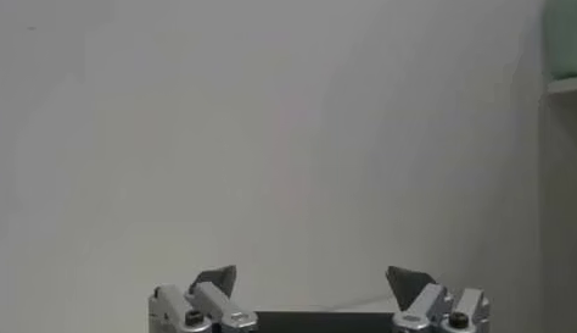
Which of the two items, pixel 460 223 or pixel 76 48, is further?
pixel 460 223

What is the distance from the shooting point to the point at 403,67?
0.573 m

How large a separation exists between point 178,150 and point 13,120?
21.3 cm

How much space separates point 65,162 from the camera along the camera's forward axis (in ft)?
1.766

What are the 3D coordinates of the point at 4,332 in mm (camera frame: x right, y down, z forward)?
(-386, 225, 540)

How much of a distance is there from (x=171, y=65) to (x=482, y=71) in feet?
1.443

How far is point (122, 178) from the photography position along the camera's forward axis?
0.545m

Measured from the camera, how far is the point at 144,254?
1.811ft

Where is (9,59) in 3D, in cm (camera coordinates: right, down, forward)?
(-35.6, -13.6, 52.1)

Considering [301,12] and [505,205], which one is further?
[505,205]

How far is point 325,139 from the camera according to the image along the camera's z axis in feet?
1.863

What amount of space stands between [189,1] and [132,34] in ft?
0.280

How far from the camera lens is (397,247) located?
593 millimetres

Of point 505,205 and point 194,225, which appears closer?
point 194,225

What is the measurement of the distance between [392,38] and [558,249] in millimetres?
424

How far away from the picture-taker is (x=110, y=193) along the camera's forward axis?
545mm

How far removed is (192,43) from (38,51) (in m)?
0.195

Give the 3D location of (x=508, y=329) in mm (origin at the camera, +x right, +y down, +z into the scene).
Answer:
(353, 262, 630)

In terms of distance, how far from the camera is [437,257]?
23.73 inches

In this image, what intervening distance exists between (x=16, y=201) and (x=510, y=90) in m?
0.712

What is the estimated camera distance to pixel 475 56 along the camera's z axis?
58.4cm
